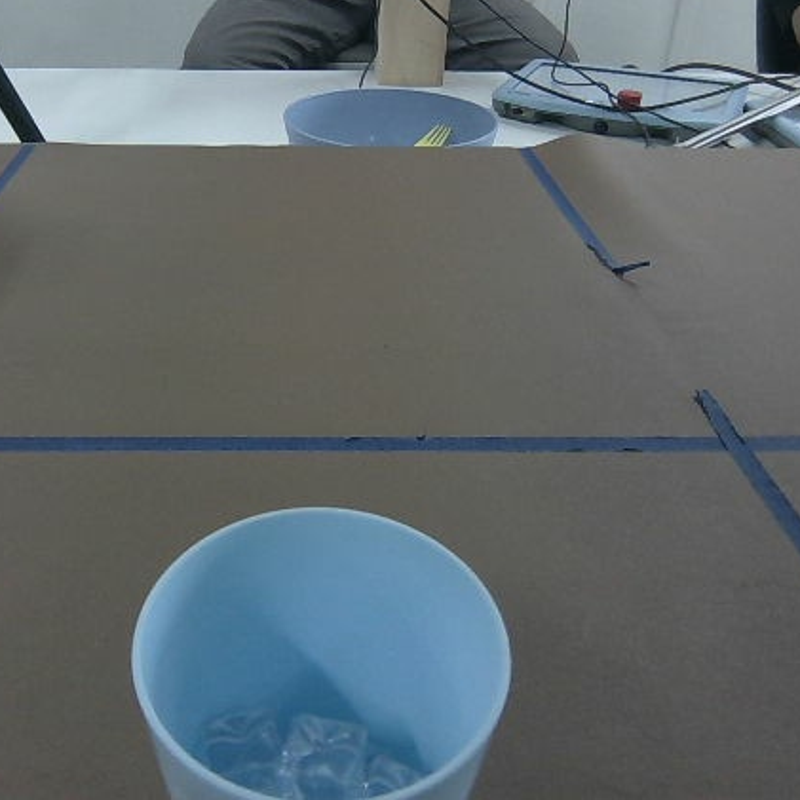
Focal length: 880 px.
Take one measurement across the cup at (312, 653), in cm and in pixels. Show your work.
Physical size ≈ 7.6 cm
Edges: (133, 653), (510, 653)
Apparent size = 510 - 133 = 377 px
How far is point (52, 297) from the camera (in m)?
0.490
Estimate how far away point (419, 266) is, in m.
0.530
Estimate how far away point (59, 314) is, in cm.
47.4
